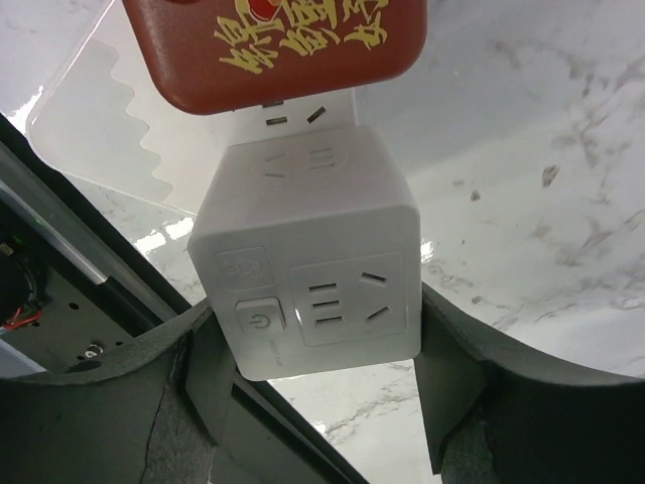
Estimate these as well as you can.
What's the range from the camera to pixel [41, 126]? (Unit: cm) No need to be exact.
Pixel [41, 126] sits about 19 cm away.
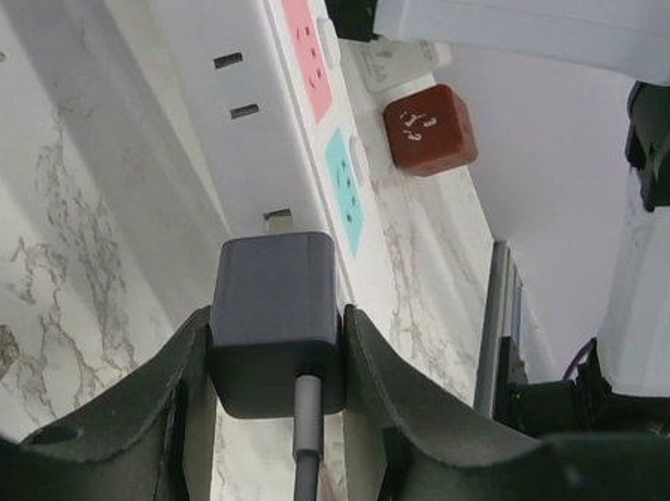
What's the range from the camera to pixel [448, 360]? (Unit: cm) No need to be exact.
Pixel [448, 360] sits about 48 cm away.
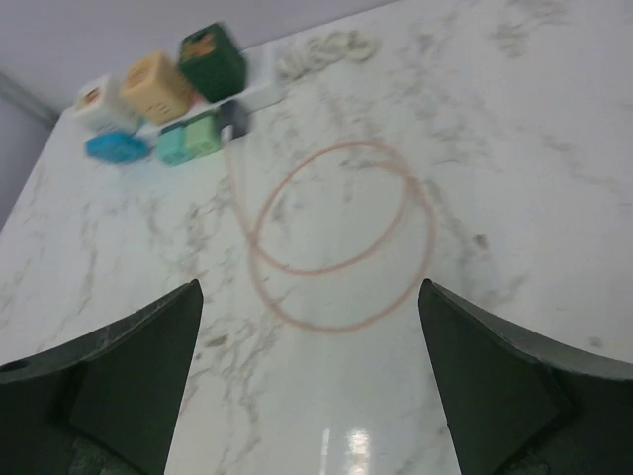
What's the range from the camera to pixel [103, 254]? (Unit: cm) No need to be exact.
Pixel [103, 254] sits about 47 cm away.
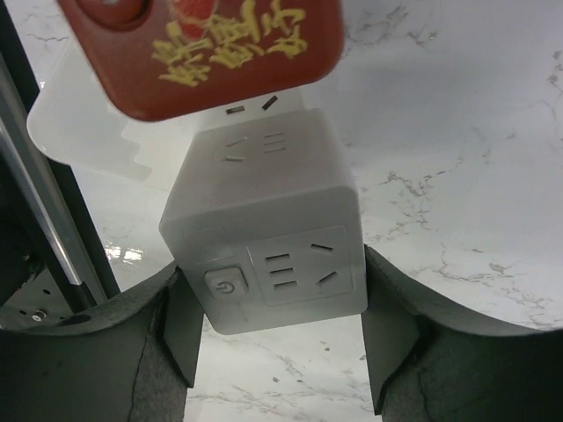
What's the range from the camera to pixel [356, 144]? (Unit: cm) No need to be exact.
Pixel [356, 144] sits about 18 cm away.
